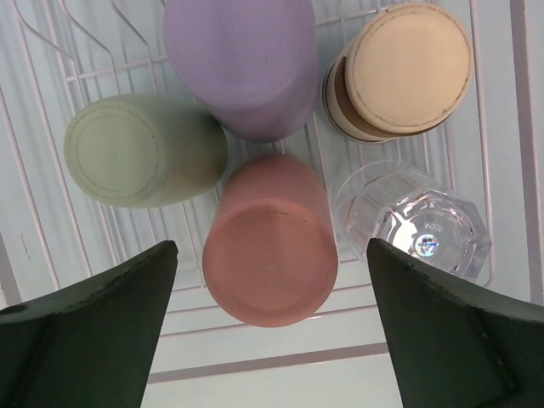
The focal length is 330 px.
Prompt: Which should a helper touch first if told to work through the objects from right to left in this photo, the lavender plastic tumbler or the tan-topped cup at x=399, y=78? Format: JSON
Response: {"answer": "the tan-topped cup"}

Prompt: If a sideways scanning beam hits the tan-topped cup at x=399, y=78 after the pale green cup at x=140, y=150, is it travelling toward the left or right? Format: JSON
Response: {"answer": "right"}

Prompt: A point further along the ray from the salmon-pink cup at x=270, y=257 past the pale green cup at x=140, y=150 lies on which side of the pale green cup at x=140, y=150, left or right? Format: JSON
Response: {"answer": "left"}

